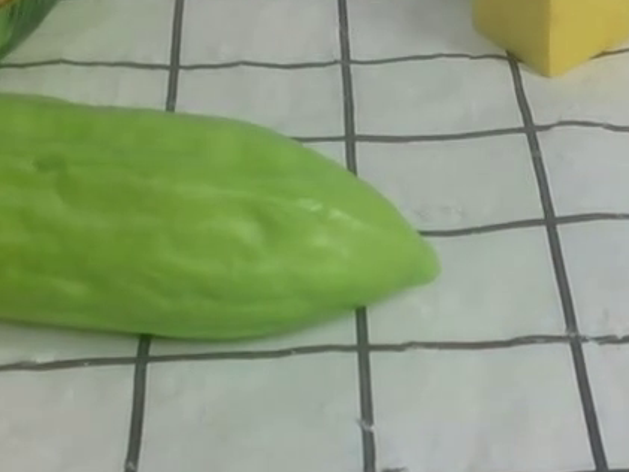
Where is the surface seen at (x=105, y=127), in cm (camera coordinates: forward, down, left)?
(29.8, -2.3, 4.4)

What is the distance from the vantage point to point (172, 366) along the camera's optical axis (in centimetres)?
30.2

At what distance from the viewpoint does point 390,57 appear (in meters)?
0.397

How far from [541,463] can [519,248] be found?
69mm

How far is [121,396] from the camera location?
296 mm

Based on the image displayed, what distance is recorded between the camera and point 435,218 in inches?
13.34

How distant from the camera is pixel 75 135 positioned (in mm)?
296

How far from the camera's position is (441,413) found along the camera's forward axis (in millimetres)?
287

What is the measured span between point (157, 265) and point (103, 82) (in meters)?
0.118

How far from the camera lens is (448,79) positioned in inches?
15.21

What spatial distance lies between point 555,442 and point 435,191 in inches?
3.51

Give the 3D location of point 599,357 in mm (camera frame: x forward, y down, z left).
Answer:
(298, 27, -64)

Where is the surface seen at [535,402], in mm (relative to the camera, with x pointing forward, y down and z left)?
(288, 36, -47)

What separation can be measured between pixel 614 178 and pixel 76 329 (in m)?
0.140

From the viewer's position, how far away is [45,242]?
11.38 inches

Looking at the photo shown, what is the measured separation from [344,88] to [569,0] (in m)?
0.067

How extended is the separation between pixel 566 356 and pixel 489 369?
0.018 meters

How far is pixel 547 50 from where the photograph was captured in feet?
1.247
